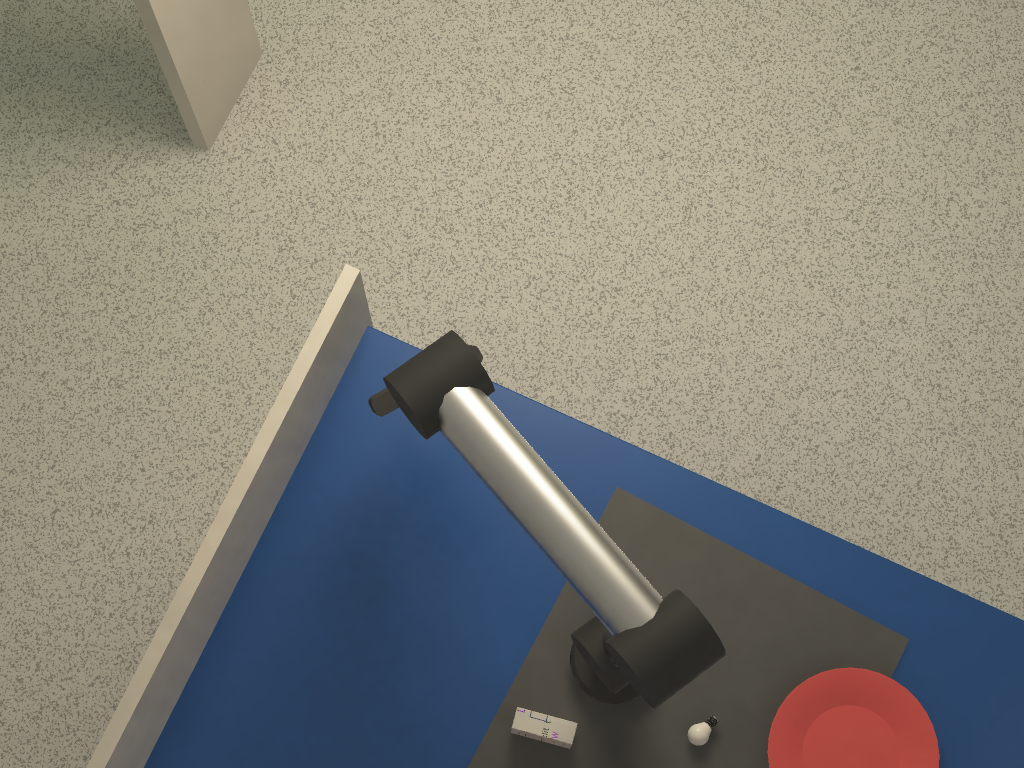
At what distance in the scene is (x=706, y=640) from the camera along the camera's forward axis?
6.268 ft

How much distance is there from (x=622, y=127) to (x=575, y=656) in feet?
4.081

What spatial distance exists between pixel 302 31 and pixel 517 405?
1.154 metres

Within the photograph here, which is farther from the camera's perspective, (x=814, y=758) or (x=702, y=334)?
(x=702, y=334)

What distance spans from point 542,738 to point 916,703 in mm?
488

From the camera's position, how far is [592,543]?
196.4cm

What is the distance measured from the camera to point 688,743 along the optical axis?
7.689ft

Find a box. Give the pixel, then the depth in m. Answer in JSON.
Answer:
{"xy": [543, 727], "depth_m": 2.272}

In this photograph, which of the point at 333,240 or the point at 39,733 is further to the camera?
the point at 333,240

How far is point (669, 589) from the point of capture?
239.6 centimetres

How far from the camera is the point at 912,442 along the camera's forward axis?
3119 millimetres

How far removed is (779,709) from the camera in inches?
91.99

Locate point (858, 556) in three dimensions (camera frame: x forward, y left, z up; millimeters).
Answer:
(2412, -462, -230)

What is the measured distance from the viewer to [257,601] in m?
2.391

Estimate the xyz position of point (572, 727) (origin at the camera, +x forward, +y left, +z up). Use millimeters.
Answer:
(2272, -76, -431)

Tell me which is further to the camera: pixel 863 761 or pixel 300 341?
pixel 300 341

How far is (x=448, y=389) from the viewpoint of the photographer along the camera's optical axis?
204.5 cm

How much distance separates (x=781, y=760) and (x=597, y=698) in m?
0.249
